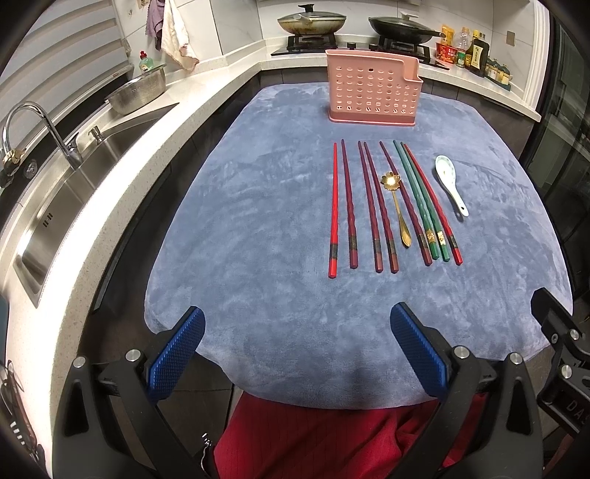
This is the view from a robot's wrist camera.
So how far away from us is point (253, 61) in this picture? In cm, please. 67.0
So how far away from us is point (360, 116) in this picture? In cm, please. 39.0
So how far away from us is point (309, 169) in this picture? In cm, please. 33.3
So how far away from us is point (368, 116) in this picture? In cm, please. 38.5
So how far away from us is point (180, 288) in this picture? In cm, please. 25.2
